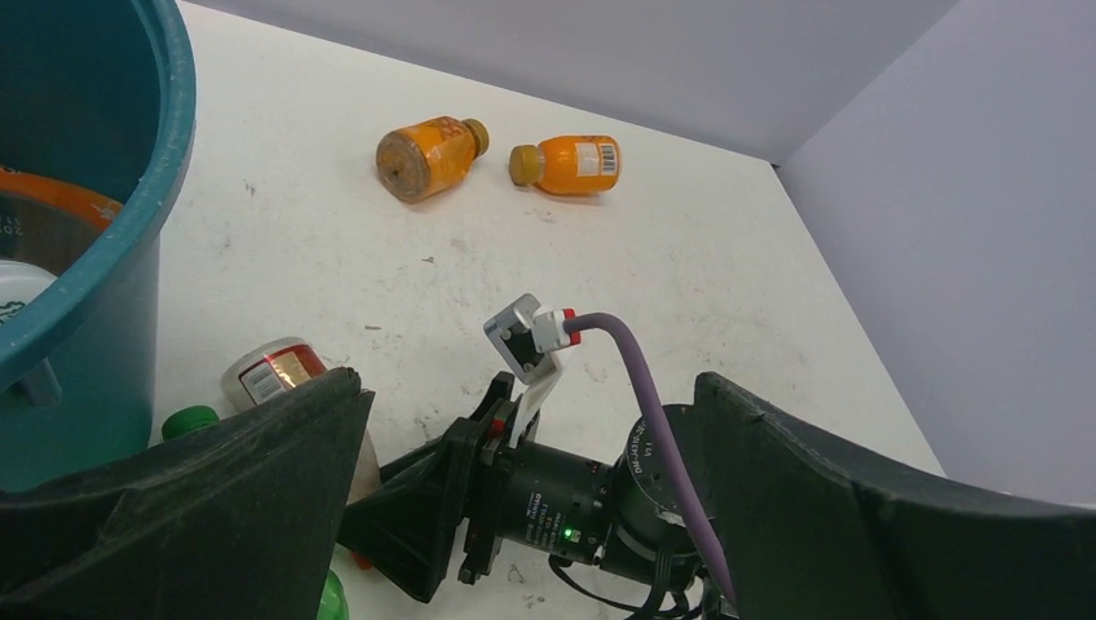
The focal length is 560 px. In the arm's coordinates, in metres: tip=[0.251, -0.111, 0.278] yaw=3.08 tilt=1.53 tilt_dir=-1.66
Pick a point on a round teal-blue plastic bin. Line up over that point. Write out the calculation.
Round teal-blue plastic bin: pixel (97, 58)
Going straight down, the gripper lands at: (329, 575)
Error right in the image ≈ -0.145 m
Error up in the image ≈ 0.104 m
Image right, in the arm's axes = (cos(yaw), sin(yaw)) = (cos(3.08), sin(3.08)) = (-0.998, 0.062)
Image up, in the arm's axes = (-sin(yaw), cos(yaw)) = (-0.062, -0.998)
Move = error right · image right + error up · image up = -0.145 · (-0.998, 0.062) + 0.104 · (-0.062, -0.998) = (0.138, -0.113) m
Target = tip + move = (0.251, -0.111) + (0.138, -0.113) = (0.389, -0.224) m
Distance to move = √(0.138² + (-0.113)²) = 0.178 m
Lined up before moving (within 0.02 m)? 0.178 ≥ 0.02, so no
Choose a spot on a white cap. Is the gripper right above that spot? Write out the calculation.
White cap: pixel (25, 278)
Going straight down, the gripper lands at: (329, 575)
Error right in the image ≈ -0.118 m
Error up in the image ≈ 0.008 m
Image right, in the arm's axes = (cos(yaw), sin(yaw)) = (cos(3.08), sin(3.08)) = (-0.998, 0.062)
Image up, in the arm's axes = (-sin(yaw), cos(yaw)) = (-0.062, -0.998)
Move = error right · image right + error up · image up = -0.118 · (-0.998, 0.062) + 0.008 · (-0.062, -0.998) = (0.117, -0.015) m
Target = tip + move = (0.251, -0.111) + (0.117, -0.015) = (0.368, -0.126) m
Distance to move = √(0.117² + (-0.015)²) = 0.118 m
Lined up (within 0.02 m)? 0.118 ≥ 0.02, so no
